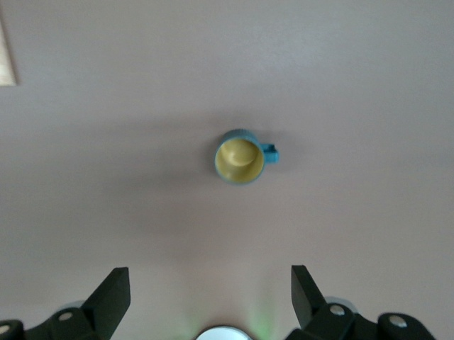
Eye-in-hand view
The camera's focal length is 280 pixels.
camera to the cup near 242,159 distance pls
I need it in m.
0.532 meters
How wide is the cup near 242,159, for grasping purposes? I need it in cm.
9.3 centimeters
